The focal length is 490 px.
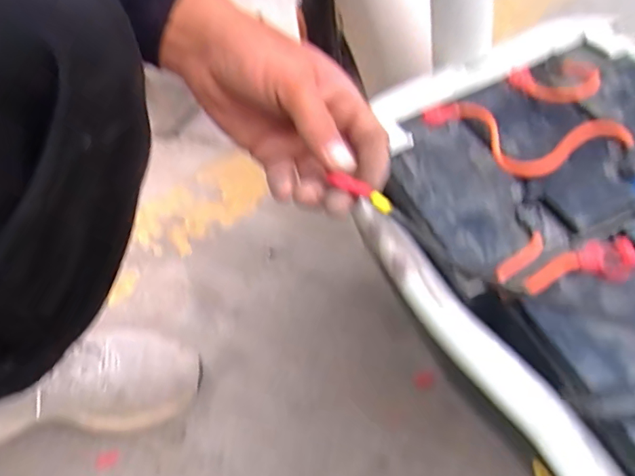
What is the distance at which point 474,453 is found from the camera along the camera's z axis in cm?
49.8

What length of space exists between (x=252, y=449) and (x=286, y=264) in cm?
23.7

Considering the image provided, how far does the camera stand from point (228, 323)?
2.032 feet

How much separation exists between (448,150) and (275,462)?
0.348 m

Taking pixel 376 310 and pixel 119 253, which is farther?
pixel 376 310

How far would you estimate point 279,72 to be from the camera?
0.887 feet

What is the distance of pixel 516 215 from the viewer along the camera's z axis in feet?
1.111

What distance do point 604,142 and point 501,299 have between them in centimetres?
14.7

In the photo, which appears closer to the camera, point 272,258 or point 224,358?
point 224,358

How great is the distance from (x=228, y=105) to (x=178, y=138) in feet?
1.834

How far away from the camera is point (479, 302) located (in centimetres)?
32.2

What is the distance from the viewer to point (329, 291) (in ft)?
2.088

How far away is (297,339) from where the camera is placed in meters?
0.603

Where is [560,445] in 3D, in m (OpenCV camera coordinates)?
(0.135, 0.116, 0.275)

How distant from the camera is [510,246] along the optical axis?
324 millimetres

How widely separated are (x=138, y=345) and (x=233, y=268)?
16.4 cm

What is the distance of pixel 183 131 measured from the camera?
853 millimetres

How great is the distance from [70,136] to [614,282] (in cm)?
30.2

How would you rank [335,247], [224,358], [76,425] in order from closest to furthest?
[76,425] < [224,358] < [335,247]

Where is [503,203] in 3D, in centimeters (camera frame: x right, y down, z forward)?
(13.0, -2.4, 34.6)

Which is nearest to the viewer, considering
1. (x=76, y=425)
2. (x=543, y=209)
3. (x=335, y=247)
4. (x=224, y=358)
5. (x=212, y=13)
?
(x=212, y=13)

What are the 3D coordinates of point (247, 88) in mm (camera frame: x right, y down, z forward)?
(-41, -88, 291)

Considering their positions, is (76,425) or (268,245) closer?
(76,425)
